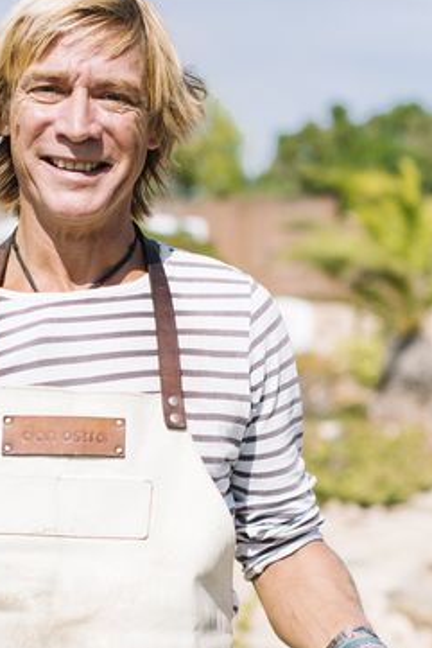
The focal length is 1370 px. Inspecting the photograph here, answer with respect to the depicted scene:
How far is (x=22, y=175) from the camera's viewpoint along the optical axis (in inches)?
79.9

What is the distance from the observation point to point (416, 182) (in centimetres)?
1569

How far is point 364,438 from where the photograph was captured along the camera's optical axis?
12.5 meters

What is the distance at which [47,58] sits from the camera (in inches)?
77.9

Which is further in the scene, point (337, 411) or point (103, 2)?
point (337, 411)

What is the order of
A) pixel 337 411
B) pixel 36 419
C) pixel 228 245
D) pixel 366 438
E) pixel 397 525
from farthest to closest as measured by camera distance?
pixel 228 245
pixel 337 411
pixel 366 438
pixel 397 525
pixel 36 419

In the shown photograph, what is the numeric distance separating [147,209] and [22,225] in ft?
1.09

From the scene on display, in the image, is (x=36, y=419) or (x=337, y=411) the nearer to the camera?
(x=36, y=419)

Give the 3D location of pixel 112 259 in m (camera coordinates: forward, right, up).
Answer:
(2.04, -0.15, 0.10)

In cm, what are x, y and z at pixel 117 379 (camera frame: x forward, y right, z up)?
(190, -14, -8)

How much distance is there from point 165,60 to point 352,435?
10.9 meters

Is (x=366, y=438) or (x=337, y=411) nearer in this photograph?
(x=366, y=438)

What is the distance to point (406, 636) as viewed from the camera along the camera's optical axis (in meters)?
6.73

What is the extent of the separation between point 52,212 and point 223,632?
637 millimetres

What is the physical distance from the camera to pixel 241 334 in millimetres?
1970

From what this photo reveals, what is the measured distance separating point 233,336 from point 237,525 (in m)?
0.29

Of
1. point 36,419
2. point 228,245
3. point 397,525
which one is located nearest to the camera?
point 36,419

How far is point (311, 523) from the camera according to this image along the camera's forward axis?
6.74ft

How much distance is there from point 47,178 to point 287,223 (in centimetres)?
1377

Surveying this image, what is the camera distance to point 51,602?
5.83 feet

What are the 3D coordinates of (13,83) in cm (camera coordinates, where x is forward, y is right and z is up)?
(203, -30, 35)

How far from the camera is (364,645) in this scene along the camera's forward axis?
5.95 ft

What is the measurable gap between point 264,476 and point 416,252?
43.3ft
